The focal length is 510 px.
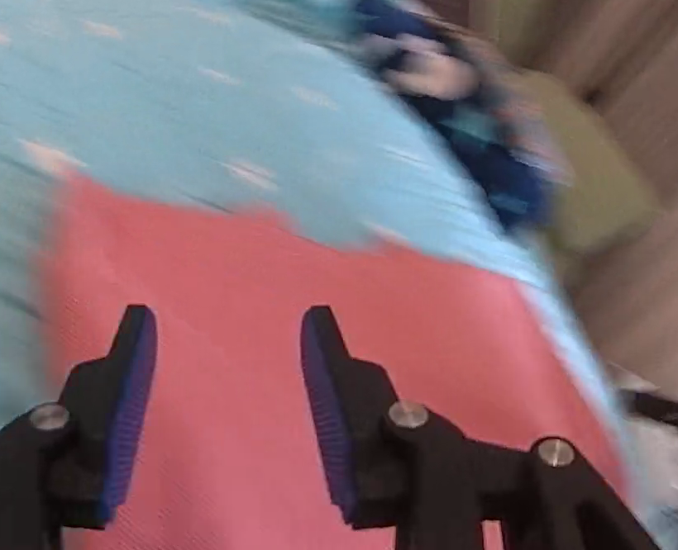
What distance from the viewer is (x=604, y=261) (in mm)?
1295

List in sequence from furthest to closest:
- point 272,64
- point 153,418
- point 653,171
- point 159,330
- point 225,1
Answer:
point 653,171 → point 225,1 → point 272,64 → point 159,330 → point 153,418

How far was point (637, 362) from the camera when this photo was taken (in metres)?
1.205

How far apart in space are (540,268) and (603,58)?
915mm

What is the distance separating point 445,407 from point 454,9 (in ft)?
3.481

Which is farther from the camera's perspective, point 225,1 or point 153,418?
point 225,1

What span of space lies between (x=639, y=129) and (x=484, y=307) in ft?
3.796

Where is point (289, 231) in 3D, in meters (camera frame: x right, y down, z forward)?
(-0.029, -0.026, 0.299)

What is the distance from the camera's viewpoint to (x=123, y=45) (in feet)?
1.036

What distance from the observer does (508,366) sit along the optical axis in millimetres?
358

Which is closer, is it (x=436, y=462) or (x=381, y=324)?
(x=436, y=462)

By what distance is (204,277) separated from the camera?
0.237 metres

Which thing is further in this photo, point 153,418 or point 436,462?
point 153,418

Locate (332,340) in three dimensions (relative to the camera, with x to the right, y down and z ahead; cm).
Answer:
(-0.1, 1.4, 10.9)

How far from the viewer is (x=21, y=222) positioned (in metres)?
0.192

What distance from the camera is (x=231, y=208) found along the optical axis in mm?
286

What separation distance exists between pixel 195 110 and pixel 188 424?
0.722 feet

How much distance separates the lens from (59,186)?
0.217 metres

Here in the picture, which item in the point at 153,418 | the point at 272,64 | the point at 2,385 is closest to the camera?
the point at 2,385

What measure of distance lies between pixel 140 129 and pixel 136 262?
0.348 ft

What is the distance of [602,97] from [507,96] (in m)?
0.997

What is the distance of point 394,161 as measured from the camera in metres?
0.467

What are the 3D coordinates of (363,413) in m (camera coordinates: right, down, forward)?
(0.005, 0.025, 0.089)
